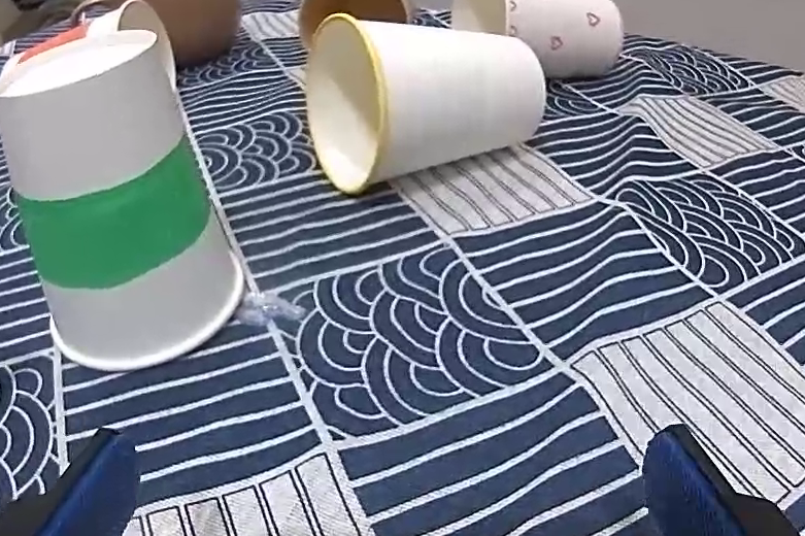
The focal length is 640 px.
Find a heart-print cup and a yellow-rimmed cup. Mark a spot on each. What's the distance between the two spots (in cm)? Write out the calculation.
Heart-print cup: at (576, 29), depth ≈ 34.0 cm
Yellow-rimmed cup: at (398, 99), depth ≈ 23.1 cm
Offset across the image ≈ 13.0 cm
Depth offset = 34.0 - 23.1 = 10.9 cm
Straight-line distance = sqrt(offset across the image^2 + depth offset^2) = sqrt(13.0^2 + 10.9^2) = 17.0 cm
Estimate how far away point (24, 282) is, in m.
0.230
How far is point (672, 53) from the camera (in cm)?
42.3
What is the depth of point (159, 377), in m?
0.188
